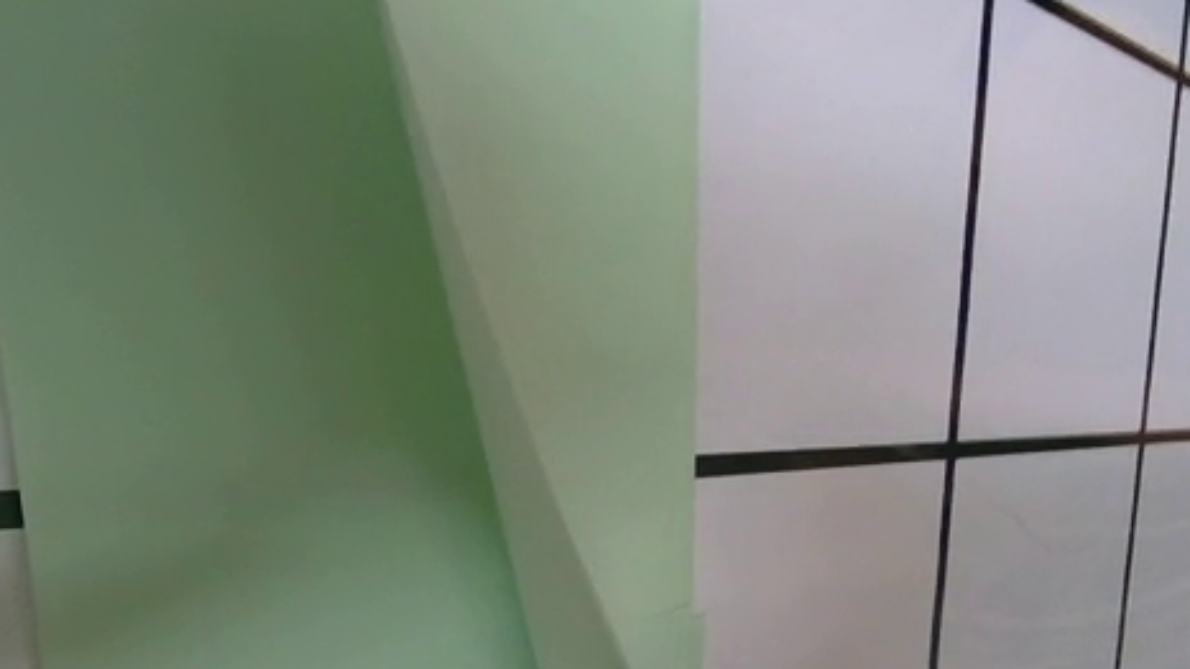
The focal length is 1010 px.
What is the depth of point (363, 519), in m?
0.13
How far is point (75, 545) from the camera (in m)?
0.11
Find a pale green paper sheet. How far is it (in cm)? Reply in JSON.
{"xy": [284, 642], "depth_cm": 12.4}
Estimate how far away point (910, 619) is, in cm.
21.8
